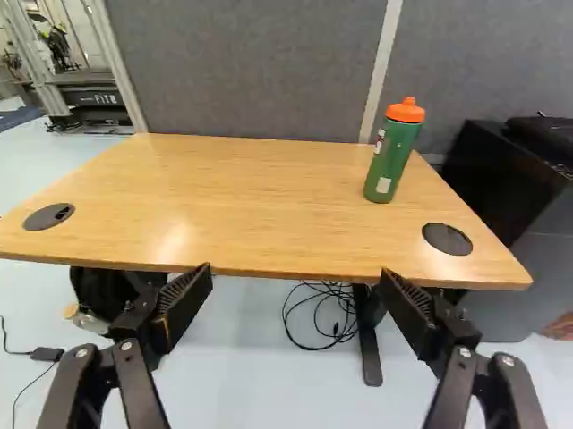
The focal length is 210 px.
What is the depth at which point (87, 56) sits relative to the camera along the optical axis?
476.2cm

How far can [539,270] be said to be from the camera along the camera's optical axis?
598 mm

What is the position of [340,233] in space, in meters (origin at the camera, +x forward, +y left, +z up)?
(0.415, -0.089, -0.020)

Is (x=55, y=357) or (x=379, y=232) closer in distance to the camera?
(x=379, y=232)

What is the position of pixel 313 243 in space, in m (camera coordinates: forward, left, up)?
(0.392, -0.035, -0.037)

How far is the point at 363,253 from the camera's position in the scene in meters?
0.379

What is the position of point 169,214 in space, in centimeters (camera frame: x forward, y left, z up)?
(44.4, 26.1, 2.0)

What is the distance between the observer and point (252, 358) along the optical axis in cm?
81.1

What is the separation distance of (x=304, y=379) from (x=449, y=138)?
40.97 inches

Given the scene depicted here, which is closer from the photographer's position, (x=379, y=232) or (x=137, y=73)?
(x=379, y=232)

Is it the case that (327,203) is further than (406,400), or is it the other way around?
(406,400)

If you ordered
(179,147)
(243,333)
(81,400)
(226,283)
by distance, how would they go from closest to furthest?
(81,400) → (179,147) → (243,333) → (226,283)

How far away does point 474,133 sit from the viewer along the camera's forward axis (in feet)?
2.309

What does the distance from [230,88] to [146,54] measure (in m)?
0.266

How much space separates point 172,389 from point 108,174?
0.727 m

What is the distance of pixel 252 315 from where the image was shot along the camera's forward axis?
934 mm

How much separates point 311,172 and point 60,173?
242.8cm

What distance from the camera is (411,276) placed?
343 millimetres

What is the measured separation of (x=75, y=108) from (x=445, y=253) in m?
3.785

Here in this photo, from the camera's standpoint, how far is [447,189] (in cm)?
55.6

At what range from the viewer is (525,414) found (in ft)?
0.252

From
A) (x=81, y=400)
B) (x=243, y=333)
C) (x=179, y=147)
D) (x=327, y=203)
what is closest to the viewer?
(x=81, y=400)

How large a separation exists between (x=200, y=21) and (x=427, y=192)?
2.603 ft
